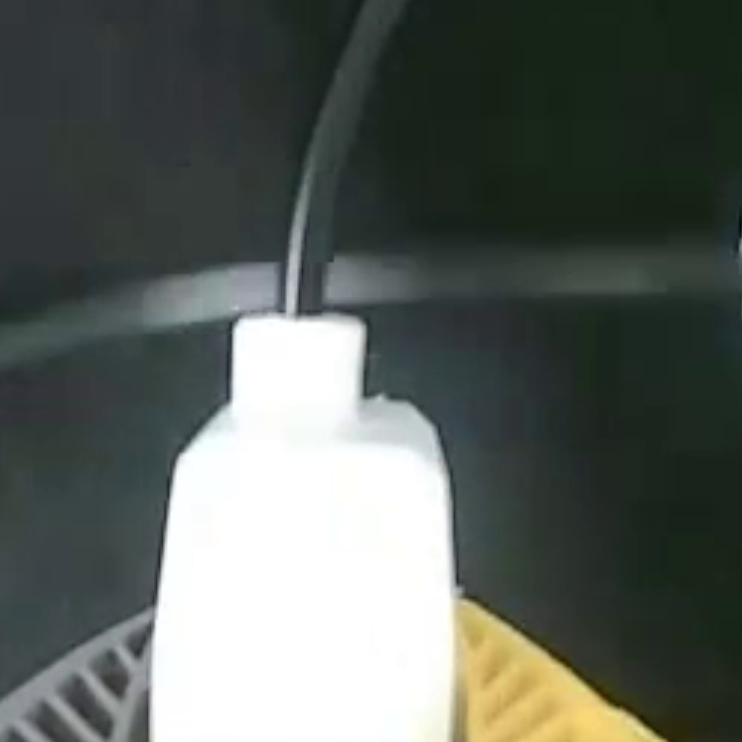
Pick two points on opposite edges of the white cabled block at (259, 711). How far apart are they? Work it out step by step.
Real size ≈ 2.4 cm
Endpoints: (149, 710), (453, 715)
Size in the image = √((453 − 149)² + (715 − 710)²) = 304 px
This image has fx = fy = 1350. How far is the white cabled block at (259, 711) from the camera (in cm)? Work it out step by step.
Distance = focal length × real size ÷ size in the image = 1350 × 2.4 ÷ 304 = 10.7 cm
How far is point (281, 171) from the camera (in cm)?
16.4
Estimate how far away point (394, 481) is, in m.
0.11
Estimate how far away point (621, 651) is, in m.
0.19
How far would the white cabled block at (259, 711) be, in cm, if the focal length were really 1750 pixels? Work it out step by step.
Distance = focal length × real size ÷ size in the image = 1750 × 2.4 ÷ 304 = 13.8 cm
